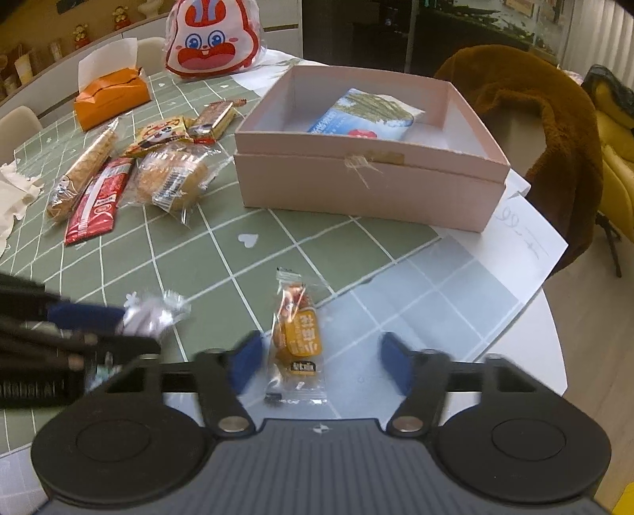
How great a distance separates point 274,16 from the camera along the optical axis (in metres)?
1.040

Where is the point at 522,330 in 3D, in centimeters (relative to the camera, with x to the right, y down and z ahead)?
(14.2, 4.4, 17.0)

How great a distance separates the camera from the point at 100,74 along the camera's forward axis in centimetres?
36.0

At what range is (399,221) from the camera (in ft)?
0.741

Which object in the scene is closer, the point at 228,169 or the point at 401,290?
the point at 401,290

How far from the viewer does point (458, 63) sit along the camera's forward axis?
1.713 ft

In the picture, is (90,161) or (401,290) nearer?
(401,290)

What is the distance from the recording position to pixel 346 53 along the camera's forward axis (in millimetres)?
1969

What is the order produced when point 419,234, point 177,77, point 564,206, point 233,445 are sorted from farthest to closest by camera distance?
point 177,77 → point 564,206 → point 419,234 → point 233,445

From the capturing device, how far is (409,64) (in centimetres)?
187.3

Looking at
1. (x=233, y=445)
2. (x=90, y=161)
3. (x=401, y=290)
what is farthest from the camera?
(x=90, y=161)

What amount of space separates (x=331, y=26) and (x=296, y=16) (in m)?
1.164

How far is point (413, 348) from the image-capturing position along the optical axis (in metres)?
0.165

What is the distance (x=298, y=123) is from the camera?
324 millimetres

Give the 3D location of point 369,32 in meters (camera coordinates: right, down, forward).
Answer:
(0.381, -1.802, 1.716)

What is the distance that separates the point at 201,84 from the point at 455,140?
46.8 cm

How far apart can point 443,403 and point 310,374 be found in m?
0.097

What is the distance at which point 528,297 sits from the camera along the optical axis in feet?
0.602

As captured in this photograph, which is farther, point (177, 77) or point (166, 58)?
point (177, 77)

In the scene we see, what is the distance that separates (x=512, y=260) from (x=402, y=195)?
0.353 feet

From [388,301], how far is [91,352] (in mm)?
170

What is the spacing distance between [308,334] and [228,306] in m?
0.062

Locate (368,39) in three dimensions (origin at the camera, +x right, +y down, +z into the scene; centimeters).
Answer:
(37.5, -176.3, 176.7)
